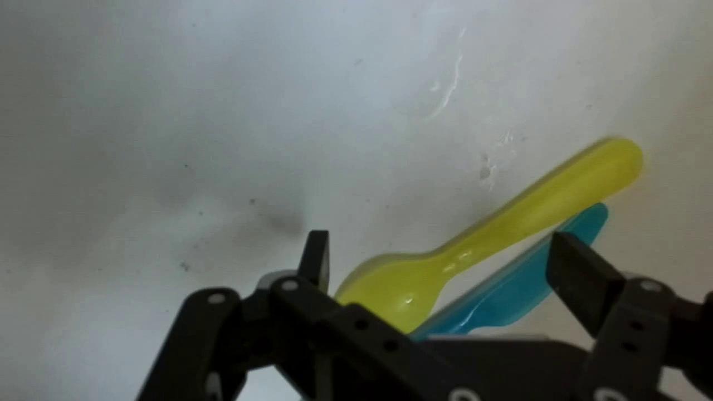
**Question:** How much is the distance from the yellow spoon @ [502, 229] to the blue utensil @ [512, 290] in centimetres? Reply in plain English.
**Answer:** A string stretched from the yellow spoon @ [502, 229] to the blue utensil @ [512, 290] would measure 3.0 centimetres.

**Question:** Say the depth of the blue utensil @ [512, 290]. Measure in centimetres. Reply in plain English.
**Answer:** The camera is separated from the blue utensil @ [512, 290] by 19.0 centimetres.

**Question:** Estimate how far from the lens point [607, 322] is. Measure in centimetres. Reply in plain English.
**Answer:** Point [607, 322] sits 9.3 centimetres from the camera.

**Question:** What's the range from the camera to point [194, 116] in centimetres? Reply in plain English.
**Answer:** Seen from the camera, point [194, 116] lies at a depth of 16.6 centimetres.

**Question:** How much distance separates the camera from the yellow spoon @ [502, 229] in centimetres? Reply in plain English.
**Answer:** The yellow spoon @ [502, 229] appears at a camera distance of 18.6 centimetres.

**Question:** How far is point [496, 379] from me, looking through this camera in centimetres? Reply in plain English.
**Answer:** The scene depth at point [496, 379] is 8.4 centimetres.

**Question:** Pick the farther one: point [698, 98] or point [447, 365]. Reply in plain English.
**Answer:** Between point [698, 98] and point [447, 365], the one lying at greater depth is point [698, 98].

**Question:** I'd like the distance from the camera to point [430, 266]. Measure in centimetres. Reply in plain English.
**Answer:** The z-distance from the camera to point [430, 266] is 18.5 centimetres.

